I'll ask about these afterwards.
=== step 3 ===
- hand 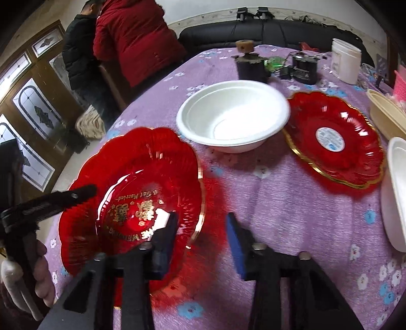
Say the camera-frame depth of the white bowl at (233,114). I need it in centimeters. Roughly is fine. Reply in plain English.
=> I'd say 20 cm.
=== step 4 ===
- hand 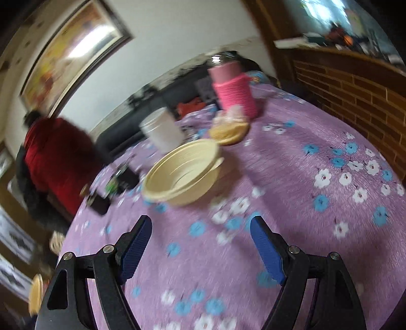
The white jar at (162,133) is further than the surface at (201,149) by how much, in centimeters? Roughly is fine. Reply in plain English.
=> Something like 9 cm.
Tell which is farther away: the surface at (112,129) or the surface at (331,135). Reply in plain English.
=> The surface at (112,129) is further.
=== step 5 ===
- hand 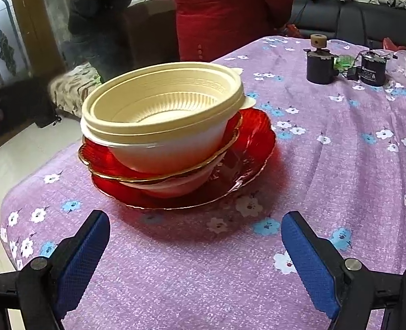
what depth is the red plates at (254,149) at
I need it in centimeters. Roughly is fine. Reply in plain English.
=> That's 25 cm.
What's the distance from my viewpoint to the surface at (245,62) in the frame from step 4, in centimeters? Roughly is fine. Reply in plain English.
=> The surface at (245,62) in the frame from step 4 sits about 105 cm away.
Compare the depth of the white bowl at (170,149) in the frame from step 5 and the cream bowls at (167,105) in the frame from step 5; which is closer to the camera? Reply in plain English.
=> The white bowl, by the look of it.
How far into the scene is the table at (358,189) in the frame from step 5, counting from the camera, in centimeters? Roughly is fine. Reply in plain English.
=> 22 cm from the camera.
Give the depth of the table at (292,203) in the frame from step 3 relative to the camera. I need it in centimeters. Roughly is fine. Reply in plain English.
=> Close to 13 cm.
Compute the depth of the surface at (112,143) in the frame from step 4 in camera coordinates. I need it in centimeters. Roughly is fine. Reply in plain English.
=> Roughly 140 cm.
